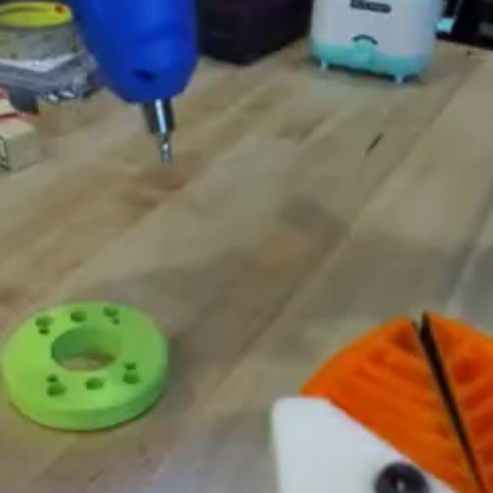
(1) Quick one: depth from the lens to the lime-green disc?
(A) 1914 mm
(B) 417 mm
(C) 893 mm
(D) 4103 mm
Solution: B
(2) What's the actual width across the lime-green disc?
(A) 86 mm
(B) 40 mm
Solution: A
